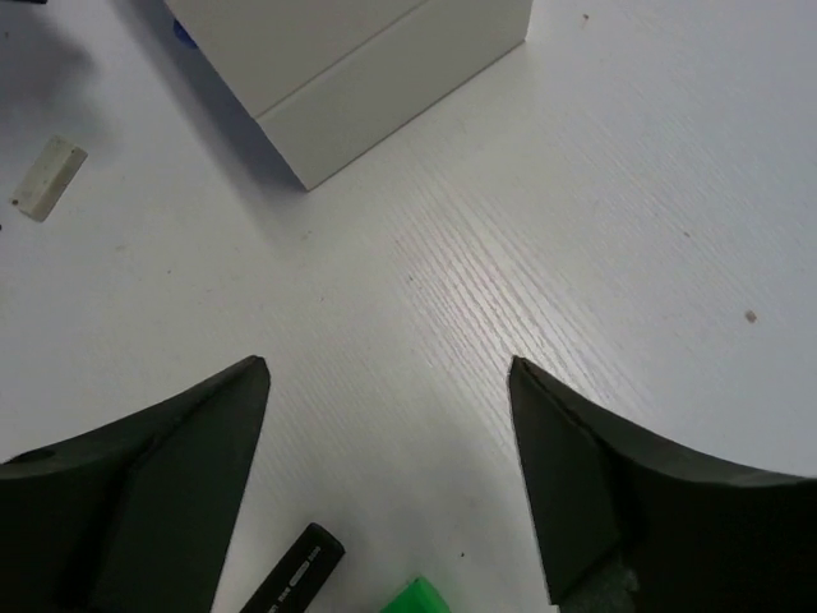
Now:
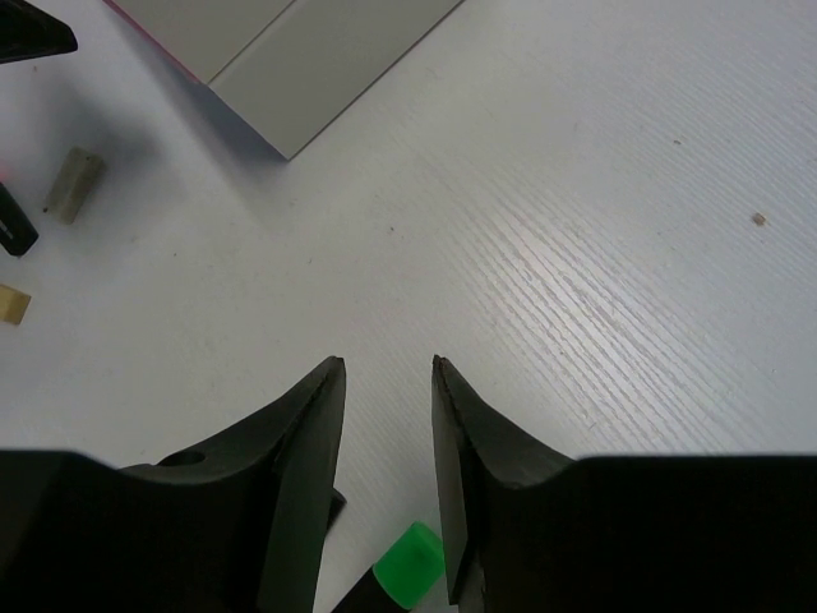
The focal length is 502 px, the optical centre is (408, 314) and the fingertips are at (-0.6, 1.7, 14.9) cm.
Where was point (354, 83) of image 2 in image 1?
[385, 125]
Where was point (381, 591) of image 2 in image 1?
out of view
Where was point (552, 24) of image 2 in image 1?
[581, 99]
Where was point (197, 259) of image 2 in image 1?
[195, 281]
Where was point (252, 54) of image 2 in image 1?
[304, 94]
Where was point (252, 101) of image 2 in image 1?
[291, 136]
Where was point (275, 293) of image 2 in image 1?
[281, 328]
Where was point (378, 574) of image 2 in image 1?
out of view
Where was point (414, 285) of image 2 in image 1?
[429, 338]
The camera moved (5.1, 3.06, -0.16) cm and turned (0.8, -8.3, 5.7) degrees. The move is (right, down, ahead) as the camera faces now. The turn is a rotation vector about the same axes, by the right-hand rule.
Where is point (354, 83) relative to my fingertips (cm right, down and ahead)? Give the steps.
In image 1: (385, 125)
Lens distortion: small
With the camera's turn undone = (385, 125) rotated by (-0.8, 8.3, -5.7) degrees = (439, 132)
Disparity in x = 439 - 354 = 85 px
Pixels from centre = 439 - 408 = 31 px
Depth = (focal length × move right - pixels from centre × move ahead) / disparity = (502 × 5.1 - 31 × (-0.16)) / 85 = (2560.2 - (-4.96)) / 85 = 2565.16 / 85 = 30.2 cm
Right of the camera = (x - centre x) × depth / focal length = (354 - 408) × 30.2 / 502 = -3.2 cm
Down from the camera = (y - centre y) × depth / focal length = (83 - 314) × 30.2 / 502 = -13.9 cm
Offset = (right, down, depth) - fingertips = (-3.2, -13.9, 30.2) - (-0.6, 1.7, 14.9) = (-2.6, -15.6, 15.3) cm
Between the fingers? no
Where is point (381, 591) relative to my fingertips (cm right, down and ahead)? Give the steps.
In image 1: out of view, so can't triangulate
Depth ≈ 24.1 cm
Right of the camera ≈ -1.4 cm
Down from the camera ≈ 13.5 cm
Offset = (right, down, depth) - fingertips = (-1.4, 13.5, 24.1) - (-0.6, 1.7, 14.9) = (-0.8, 11.8, 9.2) cm
Between the fingers? no
